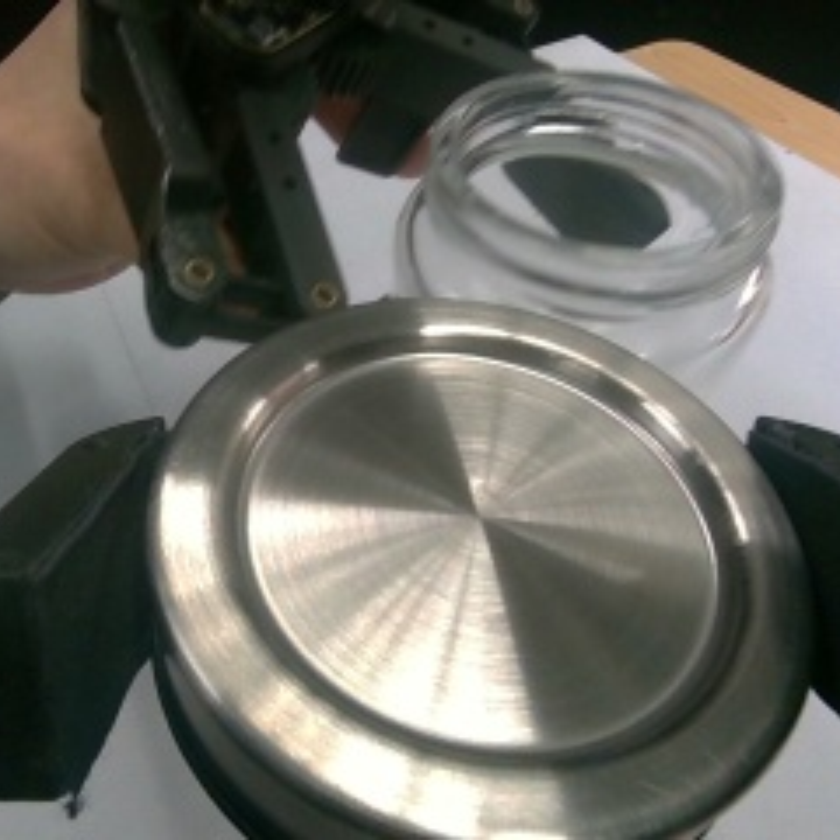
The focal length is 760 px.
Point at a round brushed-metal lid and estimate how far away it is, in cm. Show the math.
Pixel: (481, 554)
Opposite edges: (152, 568), (803, 568)
Apparent size = 803 - 152 = 651 px
Real size ≈ 6.7 cm
Depth = focal length * real size / apparent size = 760 * 6.7 / 651 = 7.8 cm
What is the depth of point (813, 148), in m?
0.481
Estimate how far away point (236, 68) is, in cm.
14.3
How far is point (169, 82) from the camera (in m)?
0.134
